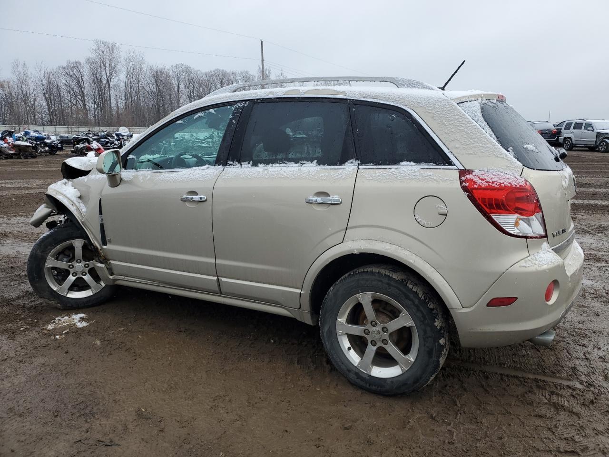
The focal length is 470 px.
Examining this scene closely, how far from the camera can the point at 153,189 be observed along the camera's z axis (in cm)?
363

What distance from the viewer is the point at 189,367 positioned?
3285mm

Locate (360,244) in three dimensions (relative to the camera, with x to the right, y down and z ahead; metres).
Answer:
(0.33, 0.10, 2.78)

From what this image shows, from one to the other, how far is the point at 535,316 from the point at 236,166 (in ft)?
6.97

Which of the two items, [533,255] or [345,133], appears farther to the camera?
[345,133]

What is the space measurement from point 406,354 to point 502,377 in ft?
2.52

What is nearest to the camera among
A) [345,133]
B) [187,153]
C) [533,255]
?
[533,255]

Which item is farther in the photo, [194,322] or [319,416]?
[194,322]

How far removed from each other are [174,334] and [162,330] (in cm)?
14

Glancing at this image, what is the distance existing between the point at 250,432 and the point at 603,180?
15.2 m

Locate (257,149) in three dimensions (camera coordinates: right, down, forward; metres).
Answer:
(-0.34, -0.56, 3.32)

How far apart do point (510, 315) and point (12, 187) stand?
47.4ft

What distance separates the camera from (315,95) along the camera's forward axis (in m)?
3.18

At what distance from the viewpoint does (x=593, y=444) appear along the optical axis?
8.01 feet

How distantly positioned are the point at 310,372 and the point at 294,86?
6.68 feet

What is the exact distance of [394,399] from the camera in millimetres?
2883

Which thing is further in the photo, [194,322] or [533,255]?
[194,322]

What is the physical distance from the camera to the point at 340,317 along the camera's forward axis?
2938 mm

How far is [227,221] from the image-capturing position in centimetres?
327

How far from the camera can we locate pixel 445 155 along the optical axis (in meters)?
2.66

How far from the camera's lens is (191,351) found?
352 centimetres

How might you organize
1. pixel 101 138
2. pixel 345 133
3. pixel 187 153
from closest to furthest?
pixel 345 133
pixel 187 153
pixel 101 138

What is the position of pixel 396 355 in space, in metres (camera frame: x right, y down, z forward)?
(0.55, 0.76, 2.79)
